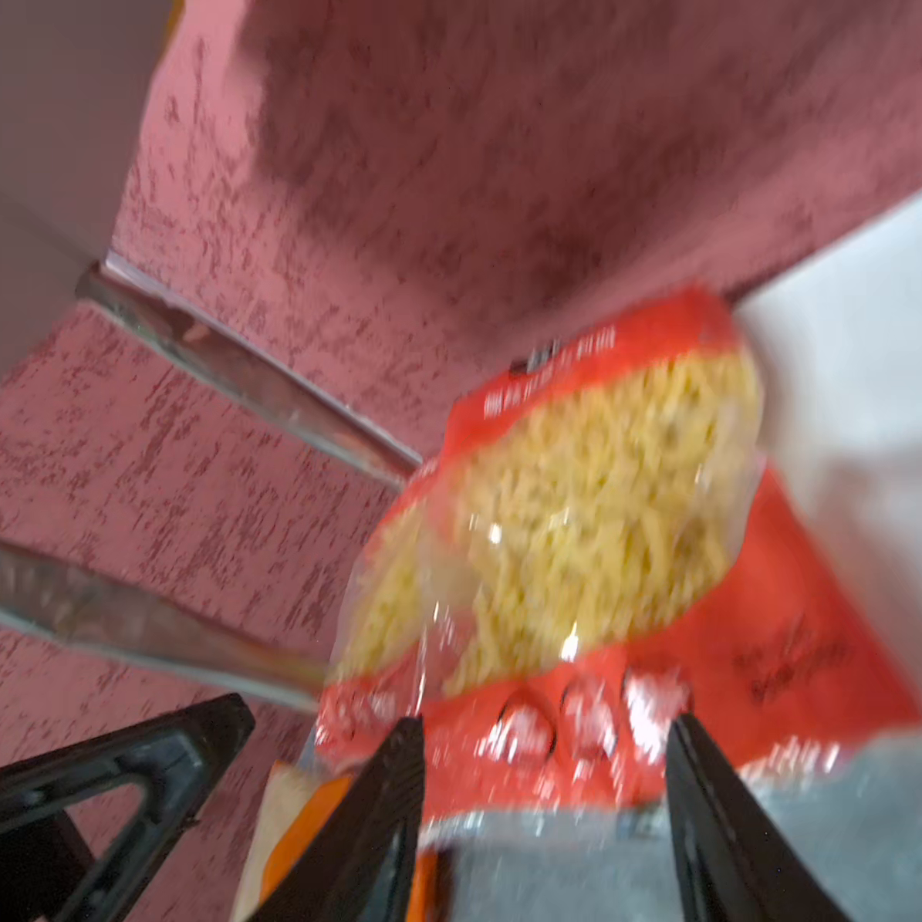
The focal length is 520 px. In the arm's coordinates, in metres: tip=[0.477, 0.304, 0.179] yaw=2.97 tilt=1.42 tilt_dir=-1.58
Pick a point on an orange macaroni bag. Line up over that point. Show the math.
Orange macaroni bag: pixel (594, 583)
Going straight down, the gripper lands at: (915, 904)
Error right in the picture ≈ -0.023 m
Error up in the picture ≈ 0.072 m
Picture right, in the arm's axes = (cos(yaw), sin(yaw)) = (cos(2.97), sin(2.97)) = (-0.985, 0.171)
Picture up, in the arm's axes = (-sin(yaw), cos(yaw)) = (-0.171, -0.985)
Move = error right × picture right + error up × picture up = -0.023 × (-0.985, 0.171) + 0.072 × (-0.171, -0.985) = (0.010, -0.075) m
New position = tip + move = (0.477, 0.304) + (0.010, -0.075) = (0.487, 0.229) m
Distance to move = √(0.010² + (-0.075)²) = 0.076 m
Lined up before the move (within 0.02 m)? 0.076 ≥ 0.02, so no
